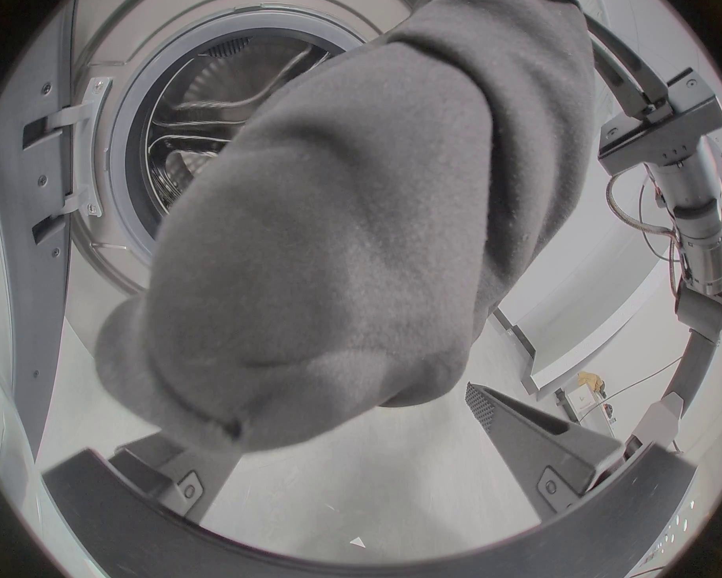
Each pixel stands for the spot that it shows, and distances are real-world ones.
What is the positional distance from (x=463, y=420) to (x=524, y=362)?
4.907 ft

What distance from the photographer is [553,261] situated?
61.67 inches

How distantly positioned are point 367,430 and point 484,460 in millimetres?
600

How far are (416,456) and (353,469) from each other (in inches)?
9.19

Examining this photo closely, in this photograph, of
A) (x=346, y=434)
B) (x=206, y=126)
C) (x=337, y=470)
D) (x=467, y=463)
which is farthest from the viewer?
(x=467, y=463)

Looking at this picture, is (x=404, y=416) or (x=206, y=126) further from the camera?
(x=404, y=416)

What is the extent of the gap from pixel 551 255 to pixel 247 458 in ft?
8.52

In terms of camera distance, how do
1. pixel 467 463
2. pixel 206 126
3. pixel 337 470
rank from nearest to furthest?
pixel 206 126 → pixel 337 470 → pixel 467 463

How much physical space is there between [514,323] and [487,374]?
1184 mm

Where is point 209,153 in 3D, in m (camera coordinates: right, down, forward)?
(-0.318, -0.281, 0.318)

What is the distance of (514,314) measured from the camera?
1.88 m

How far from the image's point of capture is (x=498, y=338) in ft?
5.31

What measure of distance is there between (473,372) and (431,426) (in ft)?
1.77

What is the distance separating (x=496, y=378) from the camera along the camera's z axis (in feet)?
3.70

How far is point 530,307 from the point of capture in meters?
1.75

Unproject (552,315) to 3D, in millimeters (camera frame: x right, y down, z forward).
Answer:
(2065, 294, 1683)

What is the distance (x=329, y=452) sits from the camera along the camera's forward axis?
1.405 ft

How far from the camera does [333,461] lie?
41.5 cm

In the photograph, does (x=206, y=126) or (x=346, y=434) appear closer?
(x=206, y=126)

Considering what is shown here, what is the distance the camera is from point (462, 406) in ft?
2.60

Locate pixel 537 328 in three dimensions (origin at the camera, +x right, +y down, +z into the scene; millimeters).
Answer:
(1968, 454, 1818)

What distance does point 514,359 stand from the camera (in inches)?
59.93
